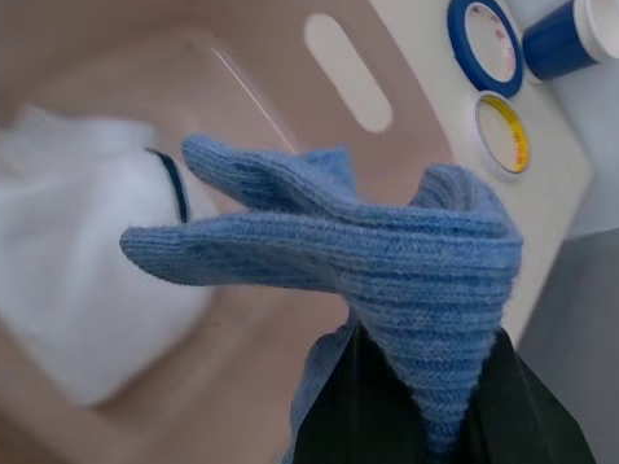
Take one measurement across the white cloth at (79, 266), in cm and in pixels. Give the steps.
Real span ≈ 12.1 cm
Endpoints: (24, 114), (123, 384)
Apparent span = √((123 − 24)² + (384 − 114)²) = 288 px
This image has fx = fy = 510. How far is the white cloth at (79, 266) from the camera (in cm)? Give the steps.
Distance from the camera = focal length × real span ÷ apparent span = 510 × 12.1 ÷ 288 = 21.4 cm
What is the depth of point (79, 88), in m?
0.239
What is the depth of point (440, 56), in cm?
48.3
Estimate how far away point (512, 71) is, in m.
0.558
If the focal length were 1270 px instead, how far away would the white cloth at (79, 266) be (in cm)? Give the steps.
Distance from the camera = focal length × real span ÷ apparent span = 1270 × 12.1 ÷ 288 = 53.4 cm
